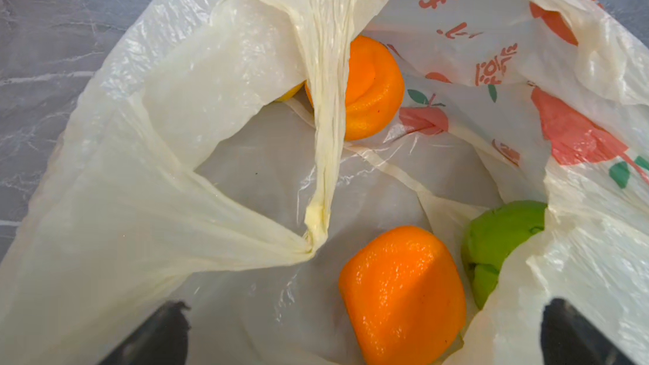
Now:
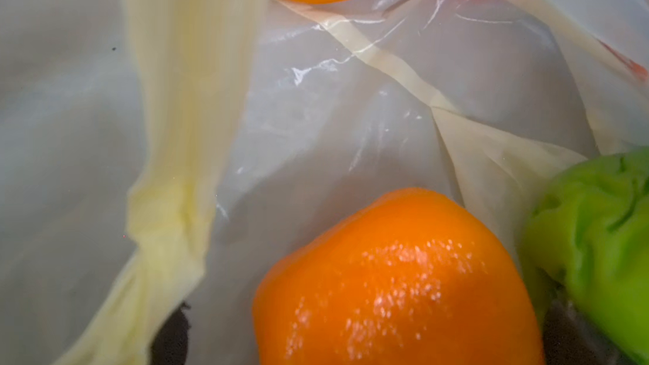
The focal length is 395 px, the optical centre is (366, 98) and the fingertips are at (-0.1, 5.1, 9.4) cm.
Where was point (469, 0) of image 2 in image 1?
[432, 136]
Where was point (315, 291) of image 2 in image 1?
[364, 262]
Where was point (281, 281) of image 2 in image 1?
[356, 266]
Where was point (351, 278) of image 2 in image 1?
[379, 256]
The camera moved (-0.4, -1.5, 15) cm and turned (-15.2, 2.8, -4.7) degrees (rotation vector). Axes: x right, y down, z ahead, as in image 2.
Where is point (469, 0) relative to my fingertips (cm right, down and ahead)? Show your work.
In image 1: (432, 136)
Lens distortion: small
With the camera's turn undone = (432, 136) rotated by (15.2, -2.8, 4.7) degrees = (414, 35)
Parallax in x = 414 - 469 = -55 px
Pixels from centre = 414 - 366 = 48 px
Depth = (focal length * move right - pixels from centre * move ahead) / parallax = (395 * (-0.4) - 48 * 15) / (-55) = (-158 - 720) / (-55) = -878 / (-55) = 16.0 cm
Right of the camera: about 4.2 cm
Down from the camera: about -3.7 cm
From the fingertips = (right, down, depth) - fingertips = (4.2, -3.7, 16.0) - (-0.1, 5.1, 9.4) = (4.3, -8.8, 6.6) cm
Between the fingers? no
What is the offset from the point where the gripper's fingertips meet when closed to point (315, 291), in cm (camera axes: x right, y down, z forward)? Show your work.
In image 1: (364, 262)
Lens distortion: small
With the camera's turn undone = (364, 262) rotated by (15.2, -2.8, 4.7) degrees = (337, 148)
Parallax in y = 148 - 291 = -143 px
Pixels from centre = 148 - 98 = 50 px
Depth = (focal length * move down - pixels from centre * move ahead) / parallax = (395 * (-1.5) - 50 * 15) / (-143) = (-592.5 - 750) / (-143) = -1342.5 / (-143) = 9.4 cm
Right of the camera: about -1.2 cm
Down from the camera: about 4.3 cm
From the fingertips = (right, down, depth) - fingertips = (-1.2, 4.3, 9.4) - (-0.1, 5.1, 9.4) = (-1.1, -0.8, 0.0) cm
Between the fingers? yes
